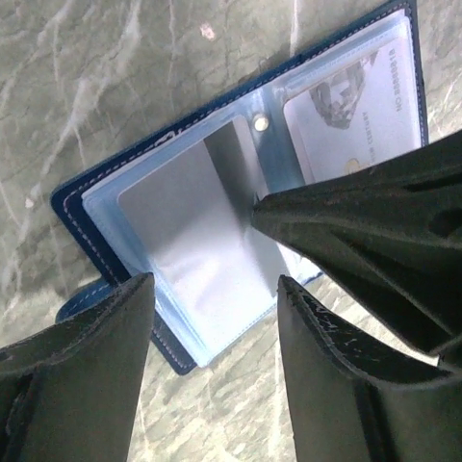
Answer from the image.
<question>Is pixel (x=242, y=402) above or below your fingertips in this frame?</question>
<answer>Below</answer>
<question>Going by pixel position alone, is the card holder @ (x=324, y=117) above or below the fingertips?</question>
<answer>Above</answer>
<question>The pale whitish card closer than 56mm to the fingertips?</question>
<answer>Nope</answer>
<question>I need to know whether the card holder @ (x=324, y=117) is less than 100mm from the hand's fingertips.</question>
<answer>Yep</answer>
